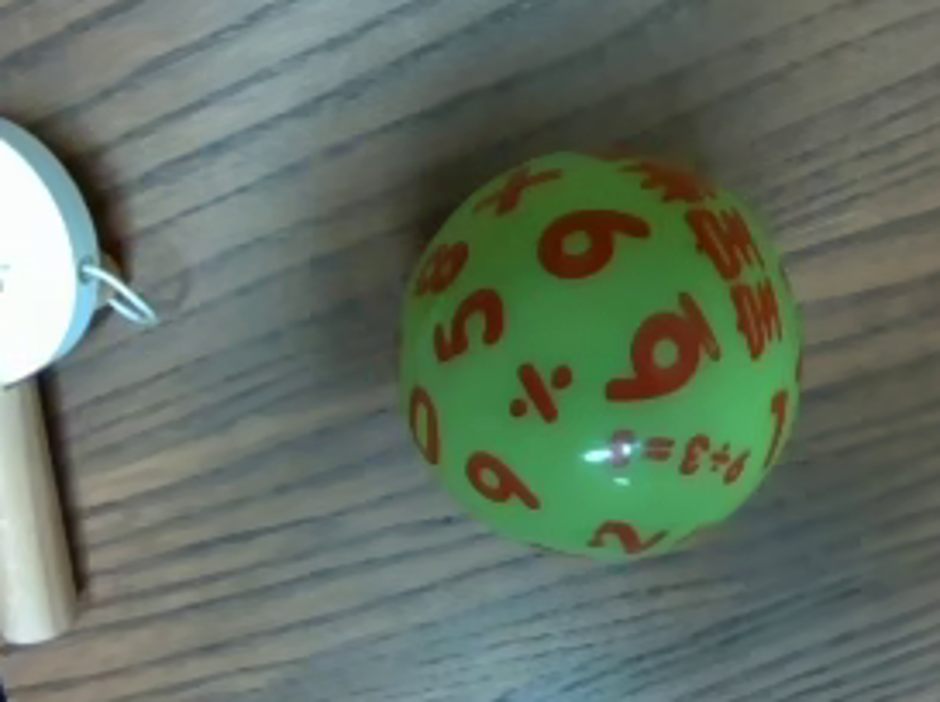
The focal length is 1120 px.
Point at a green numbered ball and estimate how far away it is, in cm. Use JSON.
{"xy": [604, 314], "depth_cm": 15.3}
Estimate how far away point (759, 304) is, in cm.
16.1
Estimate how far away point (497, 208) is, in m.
0.167
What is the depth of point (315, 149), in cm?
21.0
